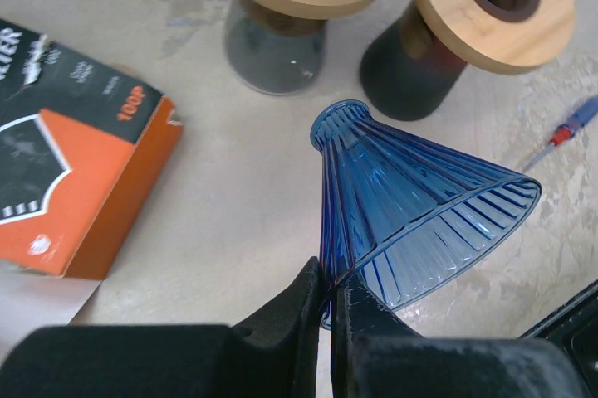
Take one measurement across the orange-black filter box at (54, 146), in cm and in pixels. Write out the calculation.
True size ≈ 12.7 cm
Edges: (1, 258), (95, 61)
Apparent size = sqrt((95 - 1)^2 + (258 - 61)^2) = 218 px
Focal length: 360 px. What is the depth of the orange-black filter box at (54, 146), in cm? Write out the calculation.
Depth = focal length * true size / apparent size = 360 * 12.7 / 218 = 21.0 cm
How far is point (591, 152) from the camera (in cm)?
42.5
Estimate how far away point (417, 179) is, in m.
0.131
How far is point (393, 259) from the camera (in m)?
0.163
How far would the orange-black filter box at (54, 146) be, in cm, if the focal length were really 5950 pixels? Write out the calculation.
Depth = focal length * true size / apparent size = 5950 * 12.7 / 218 = 346.6 cm
